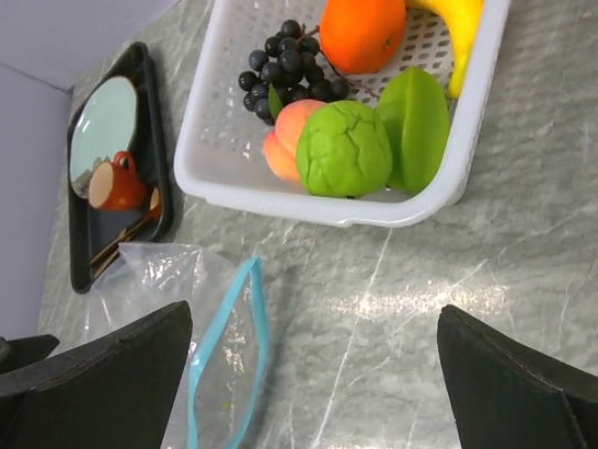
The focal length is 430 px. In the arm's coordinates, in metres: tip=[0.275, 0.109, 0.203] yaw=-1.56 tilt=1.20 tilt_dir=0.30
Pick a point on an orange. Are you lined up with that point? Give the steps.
Orange: at (363, 32)
Spot straight below the gripper: (488, 338)
Error right in the image ≈ -0.055 m
Error up in the image ≈ 0.232 m
Image right, in the arm's axes = (cos(yaw), sin(yaw)) = (cos(-1.56), sin(-1.56)) = (0.011, -1.000)
Image up, in the arm's axes = (-sin(yaw), cos(yaw)) = (1.000, 0.011)
Move = error right × image right + error up × image up = -0.055 × (0.011, -1.000) + 0.232 × (1.000, 0.011) = (0.231, 0.058) m
Goal = tip + move = (0.275, 0.109) + (0.231, 0.058) = (0.506, 0.167) m
Distance to move = √(0.231² + 0.058²) = 0.238 m
Lined up (within 0.02 m)? 0.238 ≥ 0.02, so no
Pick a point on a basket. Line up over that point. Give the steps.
Basket: at (221, 169)
Spot straight below the gripper: (488, 338)
Error right in the image ≈ -0.204 m
Error up in the image ≈ 0.155 m
Image right, in the arm's axes = (cos(yaw), sin(yaw)) = (cos(-1.56), sin(-1.56)) = (0.011, -1.000)
Image up, in the arm's axes = (-sin(yaw), cos(yaw)) = (1.000, 0.011)
Move = error right × image right + error up × image up = -0.204 × (0.011, -1.000) + 0.155 × (1.000, 0.011) = (0.153, 0.206) m
Goal = tip + move = (0.275, 0.109) + (0.153, 0.206) = (0.428, 0.315) m
Distance to move = √(0.153² + 0.206²) = 0.257 m
Already lined up (within 0.02 m)? 0.257 ≥ 0.02, so no
